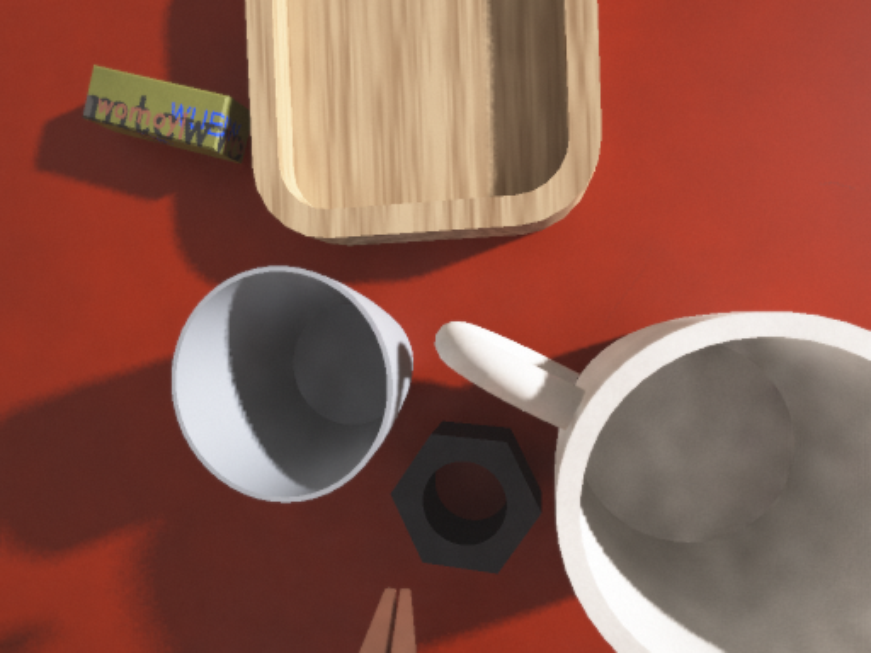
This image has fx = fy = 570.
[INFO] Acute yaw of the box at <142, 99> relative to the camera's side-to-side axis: 16 deg
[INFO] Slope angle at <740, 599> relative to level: 87 deg
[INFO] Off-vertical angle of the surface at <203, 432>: 5 deg
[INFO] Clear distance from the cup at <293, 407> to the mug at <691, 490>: 0.010 m
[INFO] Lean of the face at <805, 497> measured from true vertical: 5 deg
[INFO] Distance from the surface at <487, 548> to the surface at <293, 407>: 0.073 m
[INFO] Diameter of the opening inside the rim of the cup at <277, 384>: 0.054 m
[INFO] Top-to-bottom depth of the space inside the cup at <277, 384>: 0.052 m
